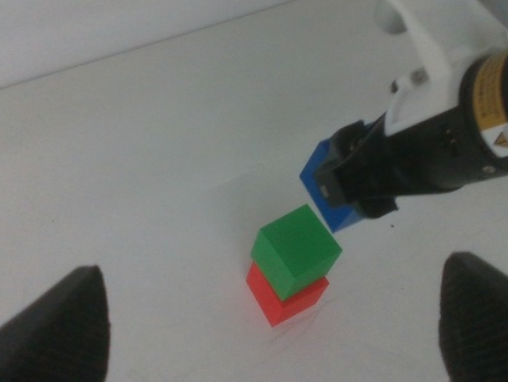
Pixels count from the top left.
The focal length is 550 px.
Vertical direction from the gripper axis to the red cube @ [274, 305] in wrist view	down
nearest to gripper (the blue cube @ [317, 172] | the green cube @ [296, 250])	blue cube
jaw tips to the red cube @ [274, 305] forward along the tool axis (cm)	30
